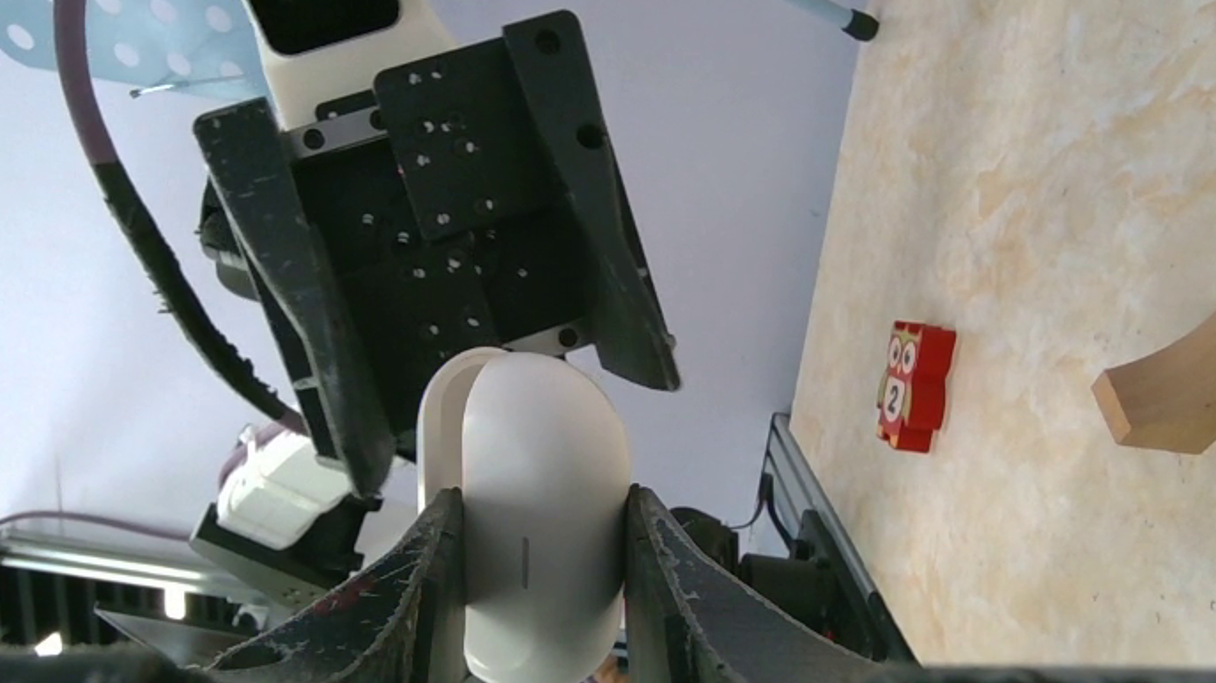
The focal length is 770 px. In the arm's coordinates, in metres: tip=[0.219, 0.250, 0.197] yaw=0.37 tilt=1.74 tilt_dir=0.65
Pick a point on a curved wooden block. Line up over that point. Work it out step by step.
Curved wooden block: at (1176, 395)
Spot straight below the gripper: (553, 501)
Offset right in the picture ≈ 0.080 m
Offset up in the picture ≈ 0.055 m
Picture right, in the arm's axes = (cos(yaw), sin(yaw)) = (cos(0.37), sin(0.37)) = (0.932, 0.362)
Picture up, in the arm's axes = (-sin(yaw), cos(yaw)) = (-0.362, 0.932)
Move = offset right × picture right + offset up × picture up = 0.080 × (0.932, 0.362) + 0.055 × (-0.362, 0.932) = (0.055, 0.080) m
Target = tip + move = (0.219, 0.250) + (0.055, 0.080) = (0.274, 0.330) m
Distance to move = √(0.055² + 0.080²) = 0.097 m
Lined up to begin with (within 0.02 m)? 0.097 ≥ 0.02, so no
